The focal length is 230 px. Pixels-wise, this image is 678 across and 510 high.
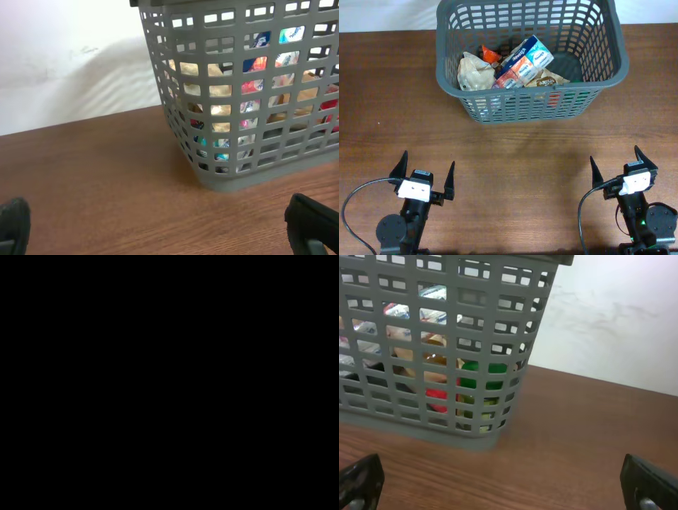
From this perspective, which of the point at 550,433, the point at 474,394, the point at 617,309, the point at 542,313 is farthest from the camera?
the point at 617,309

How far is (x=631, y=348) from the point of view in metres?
0.567

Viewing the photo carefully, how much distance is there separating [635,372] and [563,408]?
263 millimetres

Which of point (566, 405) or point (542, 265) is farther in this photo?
point (566, 405)

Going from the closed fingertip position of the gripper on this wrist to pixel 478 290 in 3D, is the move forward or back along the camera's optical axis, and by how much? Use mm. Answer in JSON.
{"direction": "forward", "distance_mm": 101}

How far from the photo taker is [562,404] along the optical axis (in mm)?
477

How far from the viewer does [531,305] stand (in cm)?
21.3

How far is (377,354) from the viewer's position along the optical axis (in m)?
0.249

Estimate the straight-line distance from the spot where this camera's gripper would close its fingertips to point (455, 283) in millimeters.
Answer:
160

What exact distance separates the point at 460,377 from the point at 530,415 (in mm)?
204

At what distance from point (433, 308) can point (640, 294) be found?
48.7 centimetres

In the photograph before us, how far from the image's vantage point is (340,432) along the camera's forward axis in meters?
0.321

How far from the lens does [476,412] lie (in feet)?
0.928

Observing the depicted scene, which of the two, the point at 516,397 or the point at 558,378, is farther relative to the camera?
the point at 558,378

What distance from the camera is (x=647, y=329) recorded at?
0.541 meters

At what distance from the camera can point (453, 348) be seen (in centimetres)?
23.1

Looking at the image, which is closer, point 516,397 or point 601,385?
point 516,397

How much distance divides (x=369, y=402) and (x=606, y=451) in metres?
0.362

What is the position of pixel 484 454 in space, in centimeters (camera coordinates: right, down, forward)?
(-3.5, 10.4, 32.9)

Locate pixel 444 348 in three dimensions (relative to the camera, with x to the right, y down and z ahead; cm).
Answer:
(-6.5, -3.5, 23.2)

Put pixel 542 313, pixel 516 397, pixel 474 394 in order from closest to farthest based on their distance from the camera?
pixel 542 313, pixel 474 394, pixel 516 397

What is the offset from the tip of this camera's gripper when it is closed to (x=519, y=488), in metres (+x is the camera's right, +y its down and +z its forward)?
(0.016, 0.100, 0.196)

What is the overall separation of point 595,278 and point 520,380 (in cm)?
36.8

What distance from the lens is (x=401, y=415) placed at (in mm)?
319

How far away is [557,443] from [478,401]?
17.3 centimetres

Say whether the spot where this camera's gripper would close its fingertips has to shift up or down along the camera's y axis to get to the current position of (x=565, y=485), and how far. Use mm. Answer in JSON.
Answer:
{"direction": "down", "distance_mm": 103}

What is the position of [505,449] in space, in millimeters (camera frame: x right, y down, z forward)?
(-5, 100, 345)
